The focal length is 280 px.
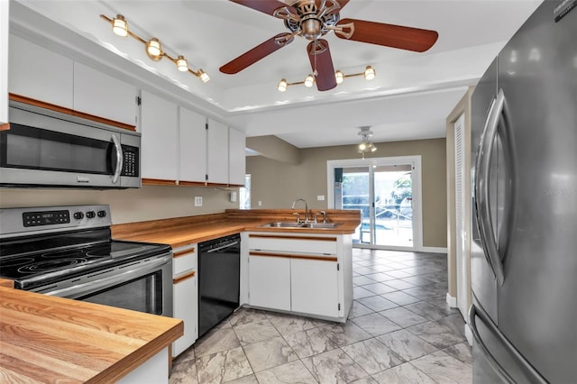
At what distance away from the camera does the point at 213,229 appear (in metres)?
2.68

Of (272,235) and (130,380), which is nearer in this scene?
(130,380)

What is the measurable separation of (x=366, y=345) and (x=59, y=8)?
2.98 m

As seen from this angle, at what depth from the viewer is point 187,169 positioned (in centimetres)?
257

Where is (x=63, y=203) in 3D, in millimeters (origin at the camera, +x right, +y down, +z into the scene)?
(-1498, 75, 1857)

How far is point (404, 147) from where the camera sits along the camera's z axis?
5828mm

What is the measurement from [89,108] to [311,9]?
4.86 ft

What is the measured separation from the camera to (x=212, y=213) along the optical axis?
137 inches

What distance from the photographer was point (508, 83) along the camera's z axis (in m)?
0.89

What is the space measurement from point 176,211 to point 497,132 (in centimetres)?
271

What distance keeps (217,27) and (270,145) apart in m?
3.33

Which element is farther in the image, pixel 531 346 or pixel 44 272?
pixel 44 272

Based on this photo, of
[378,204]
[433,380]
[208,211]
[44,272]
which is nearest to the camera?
[44,272]

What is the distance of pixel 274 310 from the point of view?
109 inches

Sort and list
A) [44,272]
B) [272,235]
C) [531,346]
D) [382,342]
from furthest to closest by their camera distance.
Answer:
[272,235], [382,342], [44,272], [531,346]

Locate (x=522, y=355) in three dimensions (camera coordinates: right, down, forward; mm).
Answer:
(690, 483, 823)

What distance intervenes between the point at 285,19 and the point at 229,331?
236cm

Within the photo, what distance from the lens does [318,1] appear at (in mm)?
1152

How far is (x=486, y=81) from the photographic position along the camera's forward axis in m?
1.10

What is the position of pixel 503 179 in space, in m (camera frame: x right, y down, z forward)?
(0.69, -0.04, 0.90)

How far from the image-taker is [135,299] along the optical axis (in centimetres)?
165

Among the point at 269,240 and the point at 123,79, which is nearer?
the point at 123,79

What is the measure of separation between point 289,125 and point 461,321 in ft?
8.71
